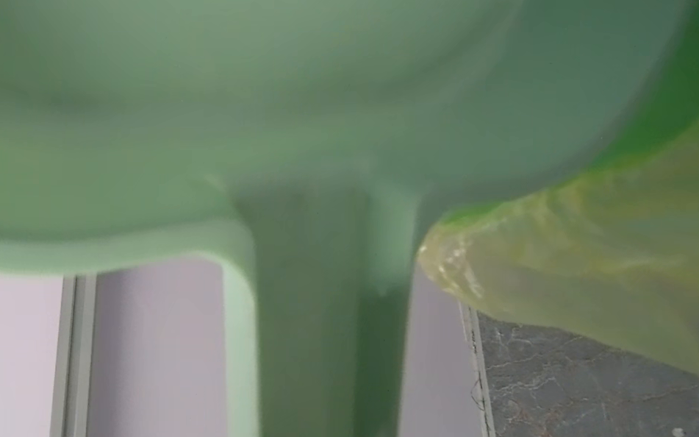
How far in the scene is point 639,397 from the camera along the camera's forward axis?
39.5cm

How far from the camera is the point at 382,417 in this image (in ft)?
0.272

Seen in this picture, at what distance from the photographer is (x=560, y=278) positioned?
0.132 metres

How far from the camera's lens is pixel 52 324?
1.368ft

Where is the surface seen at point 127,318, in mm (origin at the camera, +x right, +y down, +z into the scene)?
(-212, 90, 443)

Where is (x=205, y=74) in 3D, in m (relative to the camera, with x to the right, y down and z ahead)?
(-0.022, -0.020, 0.071)

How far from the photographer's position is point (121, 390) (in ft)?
1.390

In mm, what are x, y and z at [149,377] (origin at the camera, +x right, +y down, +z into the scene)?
(-188, 140, 440)

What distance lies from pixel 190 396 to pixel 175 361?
34 mm

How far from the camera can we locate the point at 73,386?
390 mm

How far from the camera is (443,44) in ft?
0.315

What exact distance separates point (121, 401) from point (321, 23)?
0.438 metres

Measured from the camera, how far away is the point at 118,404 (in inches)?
16.52

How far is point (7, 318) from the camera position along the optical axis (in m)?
0.405
